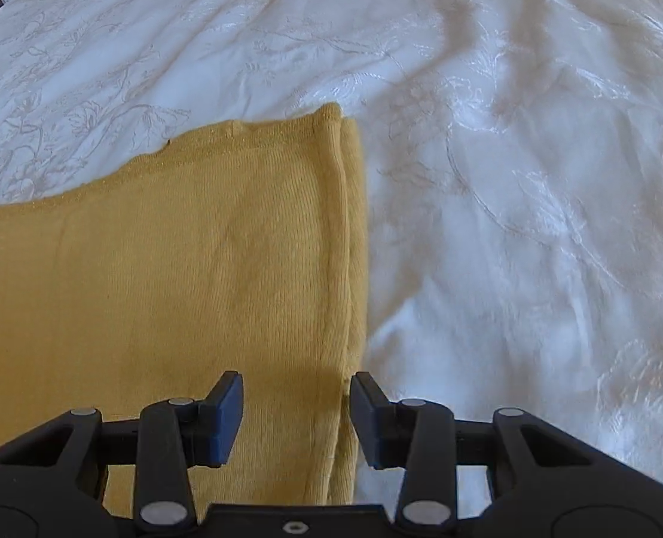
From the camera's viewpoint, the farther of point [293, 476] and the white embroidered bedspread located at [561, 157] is the white embroidered bedspread located at [561, 157].
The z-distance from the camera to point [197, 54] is 0.35 m.
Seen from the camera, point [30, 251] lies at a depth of 0.27 m.
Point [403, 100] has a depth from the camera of 0.27 m.
